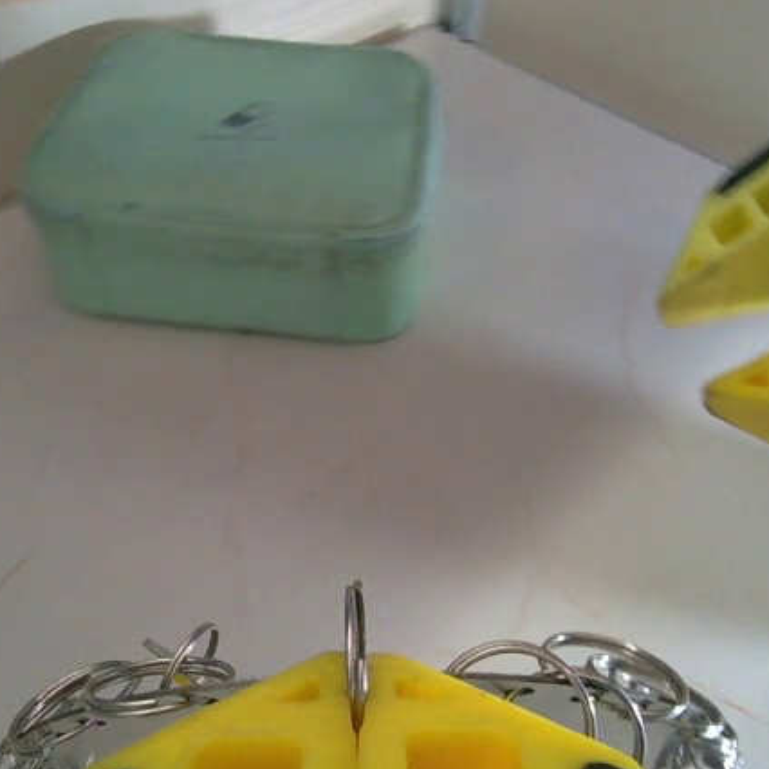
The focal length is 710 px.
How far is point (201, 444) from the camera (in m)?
0.420
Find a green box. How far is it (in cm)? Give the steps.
Position in the image: (233, 185)
Edge pixels: (27, 161), (428, 200)
Size in pixels = sqrt((428 - 27)^2 + (200 - 161)^2) = 403 px
Actual size ≈ 24.6 cm
Depth = focal length * actual size / size in pixels = 710 * 24.6 / 403 = 43.3 cm
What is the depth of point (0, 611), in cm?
35.2
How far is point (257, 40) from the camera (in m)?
0.536
